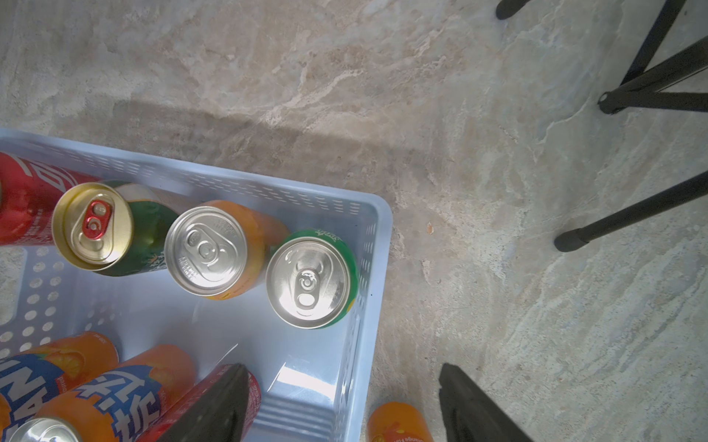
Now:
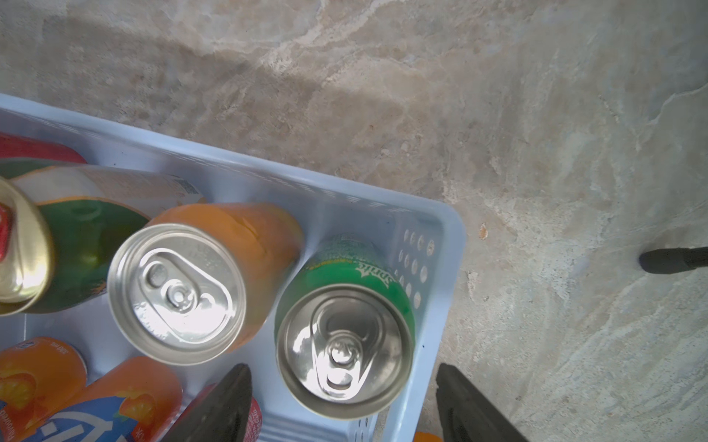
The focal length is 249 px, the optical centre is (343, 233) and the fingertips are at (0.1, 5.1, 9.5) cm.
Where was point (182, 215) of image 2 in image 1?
[210, 203]
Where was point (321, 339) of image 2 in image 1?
[294, 273]
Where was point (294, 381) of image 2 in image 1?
[279, 306]
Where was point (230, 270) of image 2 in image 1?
[238, 234]
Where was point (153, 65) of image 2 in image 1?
[186, 126]
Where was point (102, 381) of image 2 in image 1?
[134, 359]
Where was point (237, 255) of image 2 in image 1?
[242, 224]
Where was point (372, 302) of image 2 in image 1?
[325, 249]
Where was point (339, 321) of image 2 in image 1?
[305, 261]
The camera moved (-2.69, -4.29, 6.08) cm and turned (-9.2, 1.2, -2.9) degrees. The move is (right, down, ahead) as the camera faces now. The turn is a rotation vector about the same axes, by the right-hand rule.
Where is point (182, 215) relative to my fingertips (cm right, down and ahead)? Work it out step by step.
Same point in image 1: (210, 203)
Lens distortion: small
With the camera's turn undone = (210, 203) rotated by (9.2, -1.2, 2.9) degrees = (201, 153)
Parallax in y = 153 - 215 = -62 px
Pixels from centre = 153 - 233 = -80 px
Depth = (focal length * move down - pixels from centre * move ahead) / parallax = (249 * (-4.29) - (-80) * 6.08) / (-62) = (-1068.21 - (-486.4)) / (-62) = -581.81 / (-62) = 9.4 cm
Right of the camera = (x - centre x) * depth / focal length = (182 - 343) * 9.4 / 249 = -6.1 cm
Down from the camera = (y - centre y) * depth / focal length = (215 - 233) * 9.4 / 249 = -0.7 cm
Offset = (right, down, depth) - fingertips = (-6.1, -0.7, 9.4) - (0.1, 5.1, 9.5) = (-6.2, -5.8, -0.1) cm
Between the fingers? no
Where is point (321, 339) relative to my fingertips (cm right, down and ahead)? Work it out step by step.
Same point in image 1: (294, 273)
Lens distortion: small
With the camera's turn undone = (294, 273) rotated by (9.2, -1.2, 2.9) degrees = (288, 230)
Parallax in y = 230 - 339 = -109 px
Pixels from centre = 230 - 233 = -3 px
Depth = (focal length * move down - pixels from centre * move ahead) / parallax = (249 * (-4.29) - (-3) * 6.08) / (-109) = (-1068.21 - (-18.24)) / (-109) = -1049.97 / (-109) = 9.6 cm
Right of the camera ≈ -0.8 cm
Down from the camera ≈ 3.8 cm
Offset = (right, down, depth) - fingertips = (-0.8, 3.8, 9.6) - (0.1, 5.1, 9.5) = (-0.9, -1.3, 0.1) cm
Between the fingers? maybe
